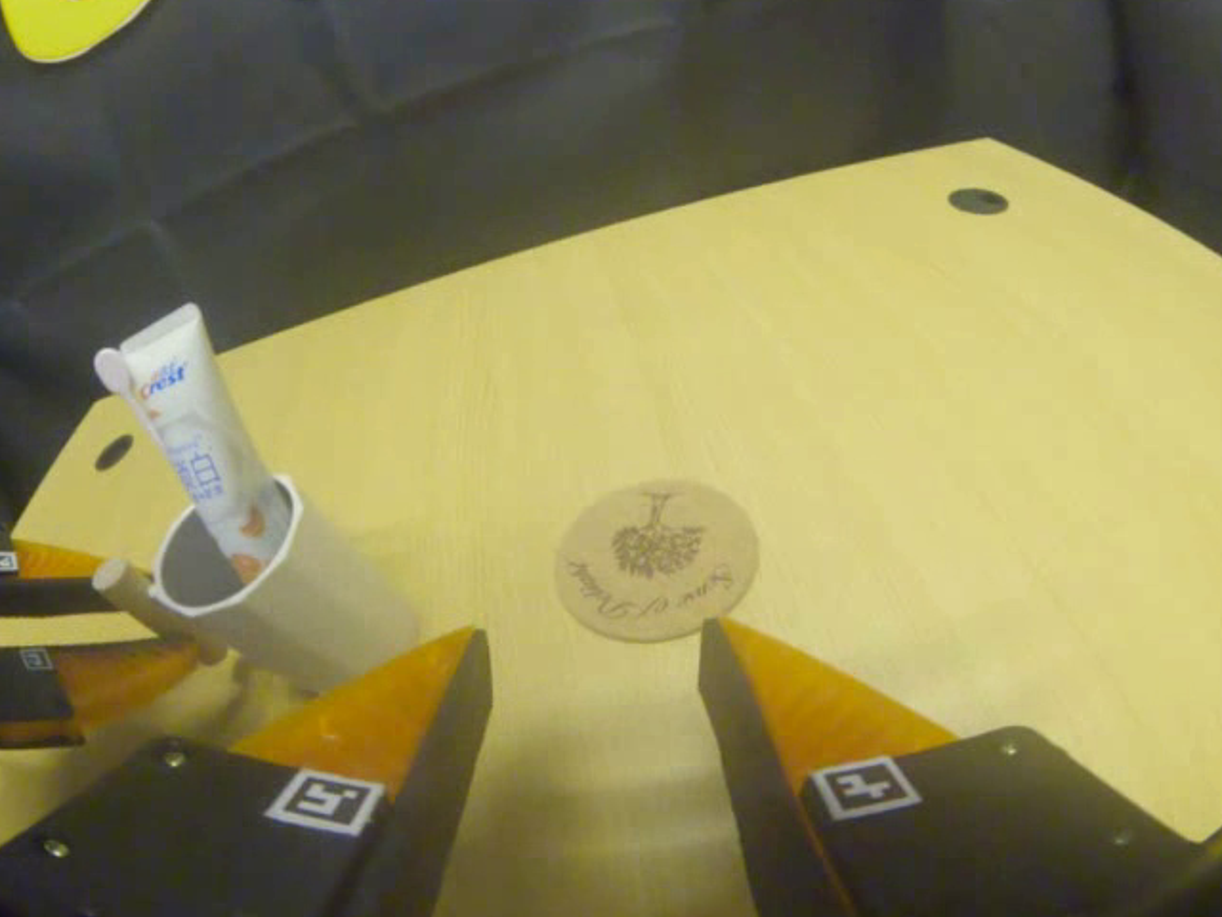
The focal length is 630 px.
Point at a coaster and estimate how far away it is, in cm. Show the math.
Position in the image: (659, 547)
Endpoints: (556, 560), (757, 560)
Apparent size = 757 - 556 = 201 px
Real size ~ 9.2 cm
Distance = focal length * real size / apparent size = 630 * 9.2 / 201 = 28.8 cm
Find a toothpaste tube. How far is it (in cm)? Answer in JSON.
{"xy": [159, 369], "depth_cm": 18.1}
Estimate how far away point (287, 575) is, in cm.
19.6
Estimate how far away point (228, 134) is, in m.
0.54
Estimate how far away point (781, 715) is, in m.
0.10
